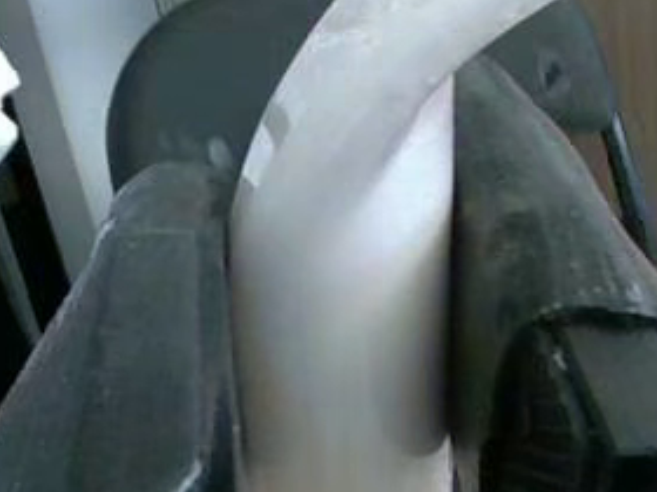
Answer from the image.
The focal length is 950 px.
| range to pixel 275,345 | 7.4 centimetres |
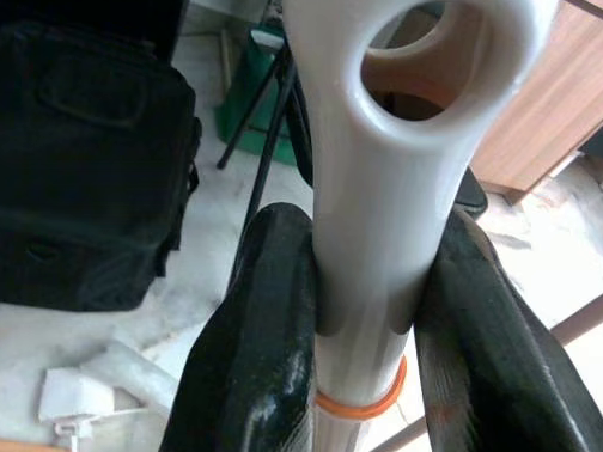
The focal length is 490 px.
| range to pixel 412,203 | 6.5 centimetres |
